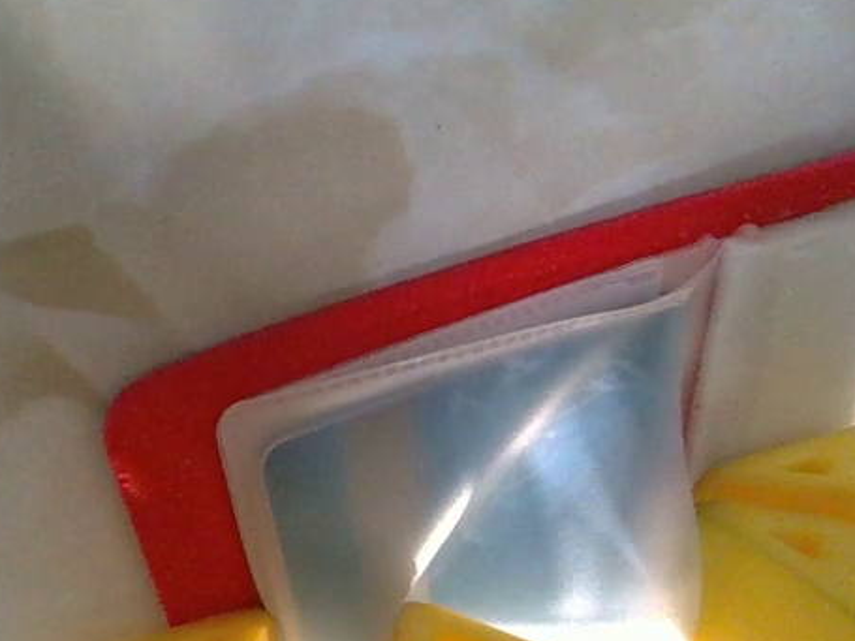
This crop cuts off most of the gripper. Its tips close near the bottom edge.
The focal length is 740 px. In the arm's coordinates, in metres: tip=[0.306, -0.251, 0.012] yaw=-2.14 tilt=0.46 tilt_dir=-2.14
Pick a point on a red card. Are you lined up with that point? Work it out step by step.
Red card: at (164, 452)
Spot straight below the gripper: (326, 639)
Offset right in the image ≈ -0.017 m
Offset up in the image ≈ 0.033 m
Image right, in the arm's axes = (cos(yaw), sin(yaw)) = (cos(-2.14), sin(-2.14)) = (-0.539, -0.842)
Image up, in the arm's axes = (-sin(yaw), cos(yaw)) = (0.842, -0.539)
Move = offset right × image right + offset up × image up = -0.017 × (-0.539, -0.842) + 0.033 × (0.842, -0.539) = (0.037, -0.003) m
Goal = tip + move = (0.306, -0.251) + (0.037, -0.003) = (0.343, -0.254) m
Distance to move = √(0.037² + (-0.003)²) = 0.037 m
Lined up (within 0.02 m)? 0.037 ≥ 0.02, so no
